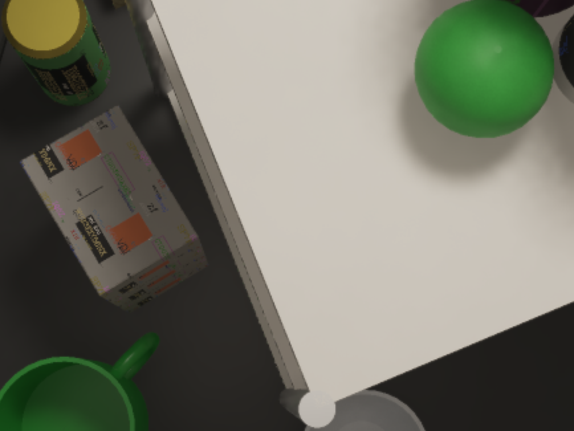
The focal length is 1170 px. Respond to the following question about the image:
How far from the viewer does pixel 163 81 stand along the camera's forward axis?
81.9cm

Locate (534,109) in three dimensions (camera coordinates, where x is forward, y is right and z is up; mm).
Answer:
(465, 99, 42)

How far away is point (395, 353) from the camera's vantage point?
488mm

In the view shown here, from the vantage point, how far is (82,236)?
2.241ft

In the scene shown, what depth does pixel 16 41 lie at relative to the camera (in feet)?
2.414

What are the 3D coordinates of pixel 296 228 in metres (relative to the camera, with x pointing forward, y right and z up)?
(0.494, 0.004, -0.006)

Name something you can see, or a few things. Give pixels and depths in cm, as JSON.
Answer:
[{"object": "can", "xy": [56, 40], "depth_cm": 73.6}, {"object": "box", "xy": [115, 211], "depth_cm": 68.6}, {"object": "ball", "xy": [484, 68], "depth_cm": 44.9}]

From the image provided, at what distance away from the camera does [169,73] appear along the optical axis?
2.225 feet

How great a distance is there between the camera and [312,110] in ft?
1.646

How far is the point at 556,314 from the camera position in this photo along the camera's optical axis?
33.67 inches

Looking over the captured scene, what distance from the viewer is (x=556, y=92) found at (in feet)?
1.661
